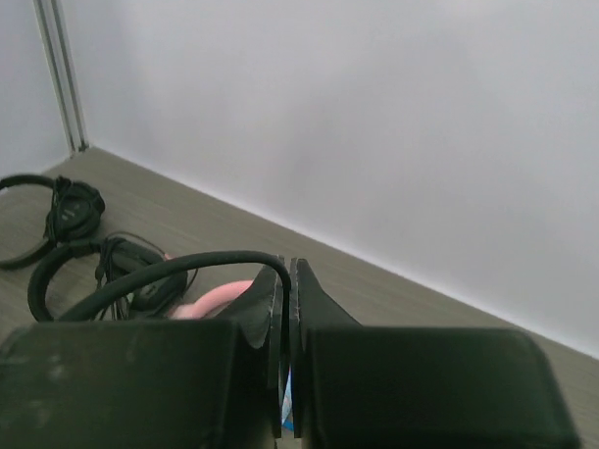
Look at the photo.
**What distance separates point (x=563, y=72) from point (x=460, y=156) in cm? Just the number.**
14.6

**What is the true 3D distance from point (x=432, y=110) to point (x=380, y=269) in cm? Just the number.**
28.0

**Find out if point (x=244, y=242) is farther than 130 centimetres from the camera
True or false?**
false

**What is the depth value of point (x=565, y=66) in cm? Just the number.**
43.0

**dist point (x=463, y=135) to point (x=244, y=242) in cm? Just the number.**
37.5

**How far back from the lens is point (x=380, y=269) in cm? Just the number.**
66.6

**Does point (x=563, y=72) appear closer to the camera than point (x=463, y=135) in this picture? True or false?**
true

